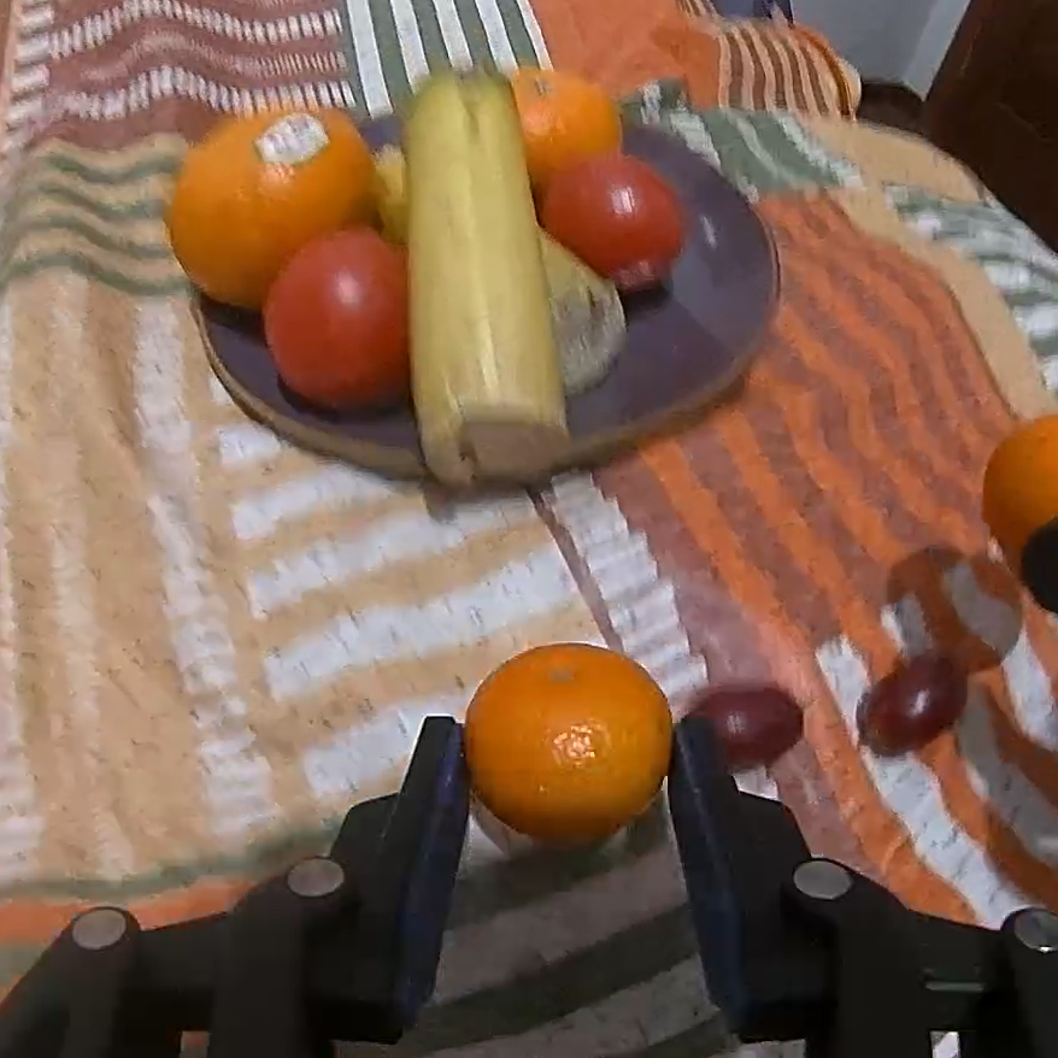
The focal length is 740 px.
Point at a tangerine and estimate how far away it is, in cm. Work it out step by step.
Location: (569, 727)
Endpoints: (468, 743), (671, 743)
Span in the image = 671 - 468 = 203 px
True span ≈ 3.1 cm
Depth = focal length · true span / span in the image = 740 · 3.1 / 203 = 11.3 cm
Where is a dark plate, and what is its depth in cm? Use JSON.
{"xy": [717, 341], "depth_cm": 21.3}
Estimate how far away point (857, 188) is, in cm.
29.8
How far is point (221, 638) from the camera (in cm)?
15.7
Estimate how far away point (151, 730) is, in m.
0.15
